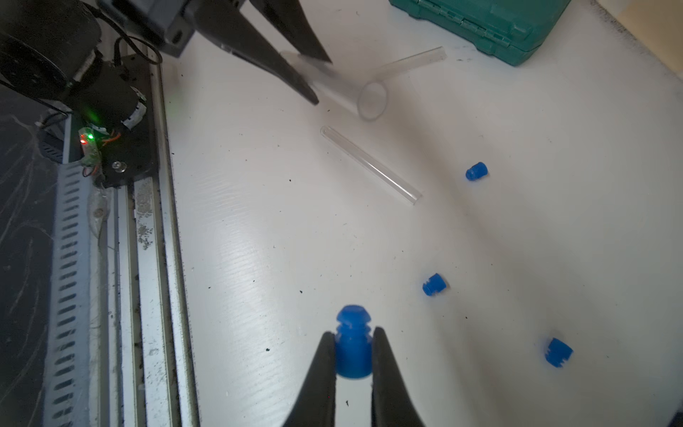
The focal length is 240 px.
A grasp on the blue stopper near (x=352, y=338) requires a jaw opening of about 1.3 cm.
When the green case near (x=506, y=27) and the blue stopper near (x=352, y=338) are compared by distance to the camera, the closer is the blue stopper.
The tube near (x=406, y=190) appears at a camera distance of 29.2 cm.
